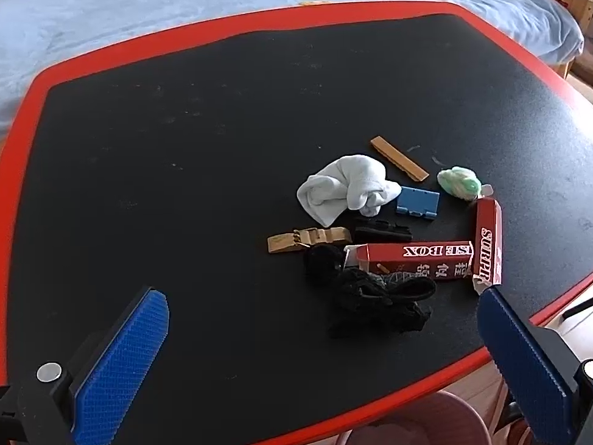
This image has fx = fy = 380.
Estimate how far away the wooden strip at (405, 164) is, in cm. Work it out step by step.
Real size ~ 5.9 cm
Endpoints: (373, 139), (425, 180)
Size in the image = sqrt((425 - 373)**2 + (180 - 139)**2) = 66 px
Depth = focal length * real size / size in the image = 380 * 5.9 / 66 = 34.0 cm
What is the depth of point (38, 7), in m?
0.714
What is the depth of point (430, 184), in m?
0.307
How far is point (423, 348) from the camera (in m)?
0.216
